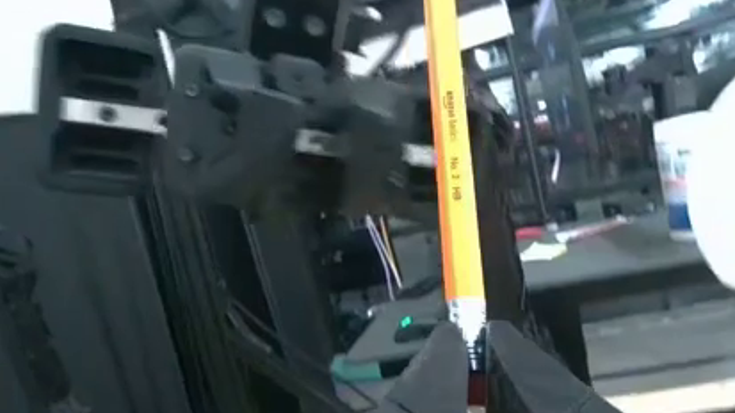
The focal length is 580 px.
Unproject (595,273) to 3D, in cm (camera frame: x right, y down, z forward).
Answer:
(40.1, 11.7, 98.1)

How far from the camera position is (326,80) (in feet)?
0.734

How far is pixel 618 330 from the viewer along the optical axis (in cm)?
326.9

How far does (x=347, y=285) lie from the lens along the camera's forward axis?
3.378 meters

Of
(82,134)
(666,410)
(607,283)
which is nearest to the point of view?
(82,134)

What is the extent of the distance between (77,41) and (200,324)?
535 mm

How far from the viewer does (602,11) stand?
3615 millimetres

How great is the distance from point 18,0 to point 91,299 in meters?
1.216

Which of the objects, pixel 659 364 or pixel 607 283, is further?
pixel 659 364

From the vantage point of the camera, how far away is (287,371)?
688 millimetres

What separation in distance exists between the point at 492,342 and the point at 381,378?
40.28 inches

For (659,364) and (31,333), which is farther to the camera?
(659,364)

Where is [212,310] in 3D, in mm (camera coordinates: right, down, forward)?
(-179, 123, 686)

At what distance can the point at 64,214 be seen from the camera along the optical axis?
2139 mm

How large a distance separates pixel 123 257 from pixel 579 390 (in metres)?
2.450

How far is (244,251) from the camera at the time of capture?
8.902ft

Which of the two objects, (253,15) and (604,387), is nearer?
(253,15)

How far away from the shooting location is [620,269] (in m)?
0.963

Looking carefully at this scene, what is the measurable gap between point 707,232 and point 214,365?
551mm

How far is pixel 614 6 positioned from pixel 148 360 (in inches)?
130.12

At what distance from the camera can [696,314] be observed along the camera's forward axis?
10.557 ft

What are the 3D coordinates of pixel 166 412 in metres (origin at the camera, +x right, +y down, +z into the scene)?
(-0.801, 0.826, 2.334)

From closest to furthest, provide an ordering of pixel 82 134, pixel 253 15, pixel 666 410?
pixel 82 134, pixel 253 15, pixel 666 410
